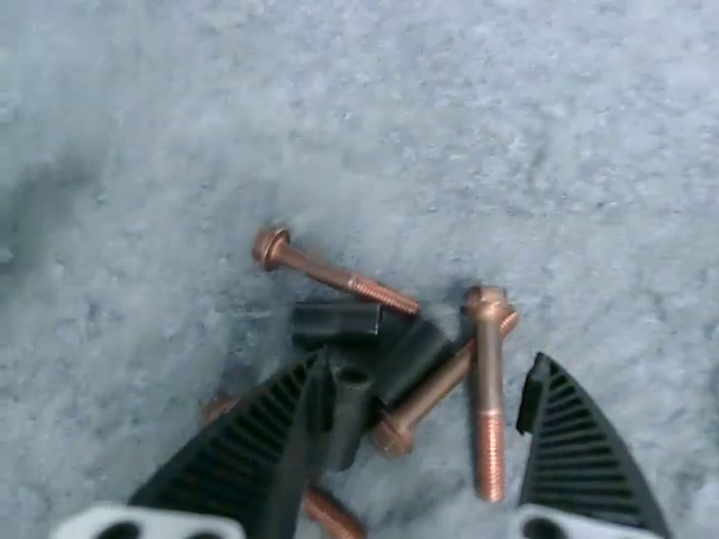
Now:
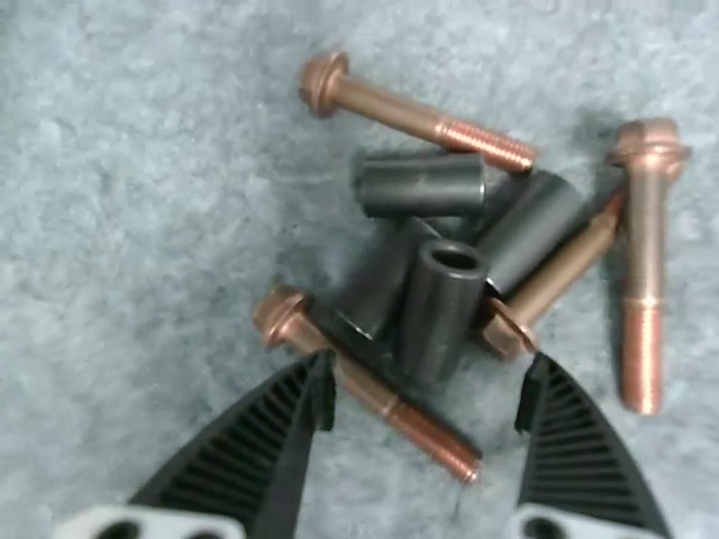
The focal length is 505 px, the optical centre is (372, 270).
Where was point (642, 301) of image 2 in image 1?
[489, 413]
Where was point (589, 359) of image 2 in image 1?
[455, 459]
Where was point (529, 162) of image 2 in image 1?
[414, 310]
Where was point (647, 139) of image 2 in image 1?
[484, 299]
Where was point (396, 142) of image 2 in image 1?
[321, 291]
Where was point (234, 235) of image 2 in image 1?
[190, 355]
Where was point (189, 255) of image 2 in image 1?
[152, 370]
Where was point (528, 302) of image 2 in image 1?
[408, 412]
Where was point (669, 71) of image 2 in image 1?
[509, 254]
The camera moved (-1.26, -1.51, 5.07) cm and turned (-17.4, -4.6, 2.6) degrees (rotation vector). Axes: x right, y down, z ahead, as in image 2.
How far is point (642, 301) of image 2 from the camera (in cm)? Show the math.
Same point in image 1: (489, 413)
Lens distortion: small
Corrected for the turn = (489, 413) rotated by (17.4, 4.6, -2.6) degrees = (531, 251)
Disparity in x = 531 - 642 = -111 px
Pixels from centre = 531 - 372 = 159 px
Depth = (focal length * move right - pixels from centre * move ahead) / disparity = (505 * (-1.26) - 159 * 5.07) / (-111) = (-636.3 - 806.13) / (-111) = -1442.43 / (-111) = 13.0 cm
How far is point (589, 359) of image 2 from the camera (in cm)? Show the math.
Same point in image 1: (455, 459)
Lens distortion: small
Corrected for the turn = (455, 459) rotated by (17.4, 4.6, -2.6) degrees = (496, 295)
Disparity in x = 496 - 589 = -93 px
Pixels from centre = 496 - 372 = 124 px
Depth = (focal length * move right - pixels from centre * move ahead) / disparity = (505 * (-1.26) - 124 * 5.07) / (-93) = (-636.3 - 628.68) / (-93) = -1264.98 / (-93) = 13.6 cm
